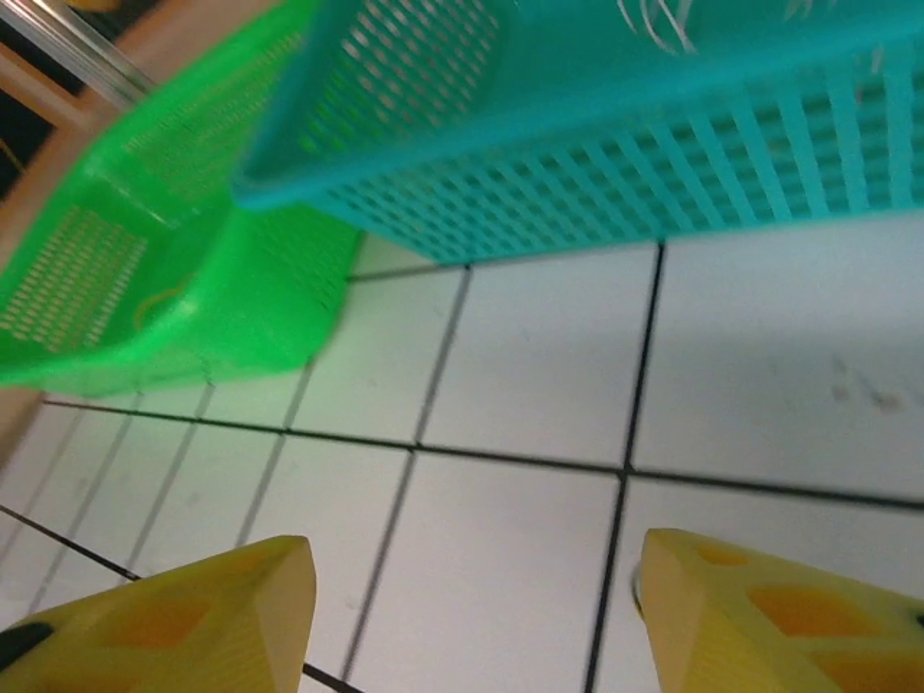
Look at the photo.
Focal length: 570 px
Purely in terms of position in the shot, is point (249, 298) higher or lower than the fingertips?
Higher.
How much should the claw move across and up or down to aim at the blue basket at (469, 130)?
0 millimetres to the left and 57 millimetres up.
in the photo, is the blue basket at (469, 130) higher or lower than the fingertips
Higher.
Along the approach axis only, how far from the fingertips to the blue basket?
103 millimetres.
